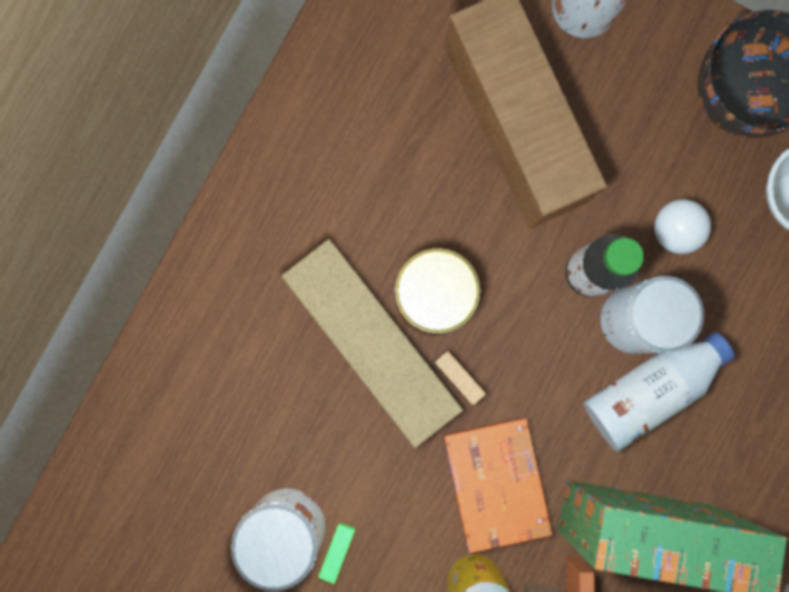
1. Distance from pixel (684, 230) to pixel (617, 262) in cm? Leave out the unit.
13.9
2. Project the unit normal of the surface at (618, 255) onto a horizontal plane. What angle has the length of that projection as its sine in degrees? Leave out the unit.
1
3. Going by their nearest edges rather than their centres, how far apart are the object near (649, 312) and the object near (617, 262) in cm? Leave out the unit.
0.5
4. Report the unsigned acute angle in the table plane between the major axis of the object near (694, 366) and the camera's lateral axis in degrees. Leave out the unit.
33
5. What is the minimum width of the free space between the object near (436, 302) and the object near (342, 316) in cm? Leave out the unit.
0.9
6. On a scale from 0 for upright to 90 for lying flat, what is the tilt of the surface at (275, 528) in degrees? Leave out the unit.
90
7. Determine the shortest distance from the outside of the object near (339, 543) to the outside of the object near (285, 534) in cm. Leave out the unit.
0.9
